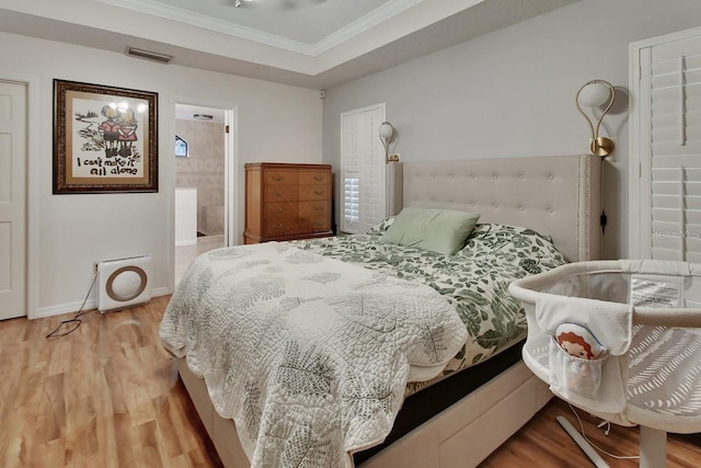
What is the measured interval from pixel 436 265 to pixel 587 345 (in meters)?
1.17

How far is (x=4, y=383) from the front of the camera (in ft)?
7.25

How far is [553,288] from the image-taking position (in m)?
1.51

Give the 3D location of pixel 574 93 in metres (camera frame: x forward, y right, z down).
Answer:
(2.47, 1.47, -0.92)

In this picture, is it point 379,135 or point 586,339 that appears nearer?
point 586,339

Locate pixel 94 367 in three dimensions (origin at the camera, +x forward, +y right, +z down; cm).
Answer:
(243, -165, 86)

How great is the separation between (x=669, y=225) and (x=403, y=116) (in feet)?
7.67

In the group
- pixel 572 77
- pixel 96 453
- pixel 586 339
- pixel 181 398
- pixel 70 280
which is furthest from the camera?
pixel 70 280

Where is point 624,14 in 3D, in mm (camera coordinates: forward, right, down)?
(2223, 1623, -1296)

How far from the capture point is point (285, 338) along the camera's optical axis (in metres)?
1.21

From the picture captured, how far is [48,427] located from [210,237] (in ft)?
20.2

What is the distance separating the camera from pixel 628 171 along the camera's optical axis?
2.26 m

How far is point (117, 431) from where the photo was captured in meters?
1.81

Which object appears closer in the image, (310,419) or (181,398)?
(310,419)

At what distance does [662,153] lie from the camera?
2082 mm

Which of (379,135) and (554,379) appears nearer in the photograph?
(554,379)

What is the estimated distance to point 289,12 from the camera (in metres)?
3.22

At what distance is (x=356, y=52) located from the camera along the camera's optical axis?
11.7 ft

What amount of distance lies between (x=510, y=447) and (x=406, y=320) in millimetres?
960

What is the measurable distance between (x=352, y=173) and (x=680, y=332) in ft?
11.8

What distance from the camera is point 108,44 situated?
3.26 metres

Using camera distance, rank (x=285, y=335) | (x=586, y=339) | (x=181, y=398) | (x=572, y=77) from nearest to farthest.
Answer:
(x=586, y=339) < (x=285, y=335) < (x=181, y=398) < (x=572, y=77)

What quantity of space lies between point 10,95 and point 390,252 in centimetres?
341
